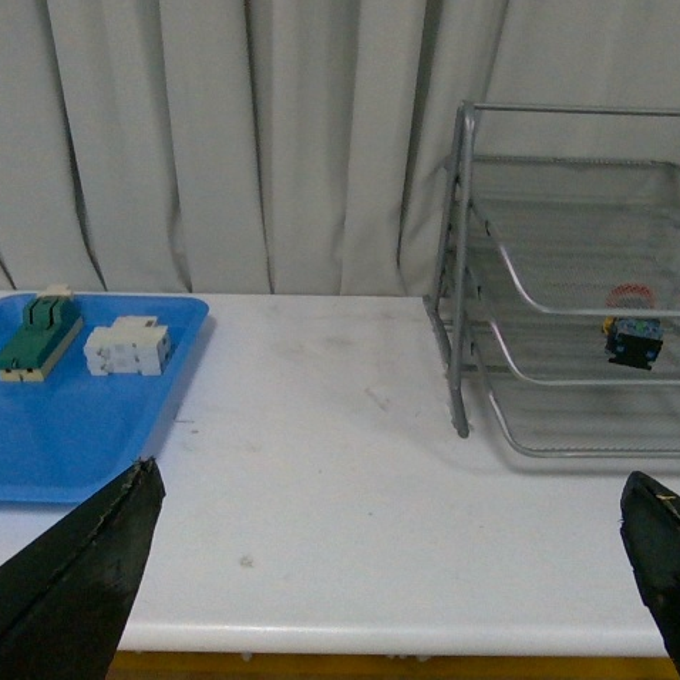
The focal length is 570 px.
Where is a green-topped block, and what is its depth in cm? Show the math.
Position in the image: (37, 340)
Edge pixels: (7, 382), (68, 297)
Size in the image = sqrt((68 - 7)**2 + (382 - 297)**2) = 105 px
Real size ~ 11.4 cm
Depth = focal length * real size / size in the image = 570 * 11.4 / 105 = 61.9 cm
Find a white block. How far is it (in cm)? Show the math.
Position in the image: (128, 349)
Edge pixels: (84, 346), (170, 346)
Size in the image = 170 - 84 = 86 px
Real size ~ 8.2 cm
Depth = focal length * real size / size in the image = 570 * 8.2 / 86 = 54.3 cm
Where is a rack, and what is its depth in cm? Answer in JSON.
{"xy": [460, 282], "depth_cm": 49.8}
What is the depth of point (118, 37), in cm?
56.1
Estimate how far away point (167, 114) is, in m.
0.609
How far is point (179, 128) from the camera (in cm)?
61.0
